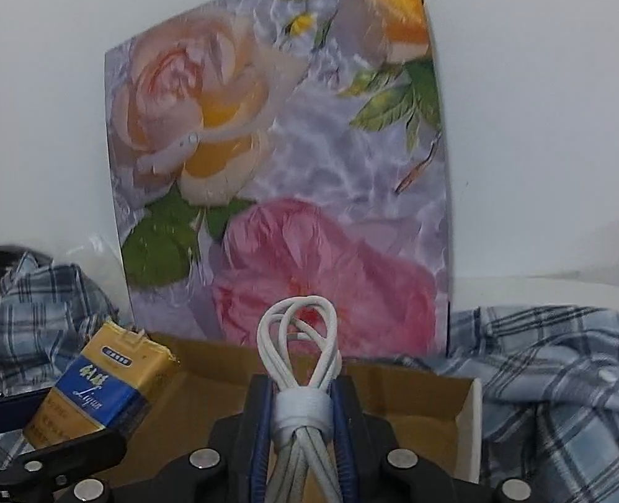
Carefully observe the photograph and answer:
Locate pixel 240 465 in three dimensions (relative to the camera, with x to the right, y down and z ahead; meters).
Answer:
(-0.015, 0.047, 0.074)

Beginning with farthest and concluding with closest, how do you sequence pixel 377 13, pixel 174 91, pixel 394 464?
pixel 174 91, pixel 377 13, pixel 394 464

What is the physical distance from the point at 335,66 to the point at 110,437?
0.256m

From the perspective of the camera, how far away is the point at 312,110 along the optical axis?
254mm

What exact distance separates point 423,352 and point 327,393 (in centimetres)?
16.5

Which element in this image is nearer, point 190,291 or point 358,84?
point 358,84

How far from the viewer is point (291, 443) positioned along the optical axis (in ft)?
0.312

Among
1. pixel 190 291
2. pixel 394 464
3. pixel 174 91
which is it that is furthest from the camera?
pixel 190 291

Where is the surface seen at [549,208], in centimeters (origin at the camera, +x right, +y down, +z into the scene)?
(22.5, -4.5, 30.7)

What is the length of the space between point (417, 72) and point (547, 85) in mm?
143

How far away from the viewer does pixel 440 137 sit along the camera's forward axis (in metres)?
0.227

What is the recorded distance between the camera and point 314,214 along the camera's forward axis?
0.881 ft

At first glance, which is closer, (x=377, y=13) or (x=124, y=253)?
(x=377, y=13)

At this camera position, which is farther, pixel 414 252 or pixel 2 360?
pixel 2 360

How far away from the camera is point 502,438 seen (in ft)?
0.602

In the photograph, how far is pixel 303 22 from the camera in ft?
0.792

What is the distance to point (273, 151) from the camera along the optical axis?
0.270m

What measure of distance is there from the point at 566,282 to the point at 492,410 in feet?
0.673

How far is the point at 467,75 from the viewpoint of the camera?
0.916ft

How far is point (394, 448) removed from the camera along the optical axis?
0.271ft

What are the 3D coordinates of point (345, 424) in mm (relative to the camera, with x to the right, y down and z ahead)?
(10, 45, 92)

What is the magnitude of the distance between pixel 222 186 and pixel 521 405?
25.9 cm

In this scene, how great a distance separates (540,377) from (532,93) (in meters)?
0.235
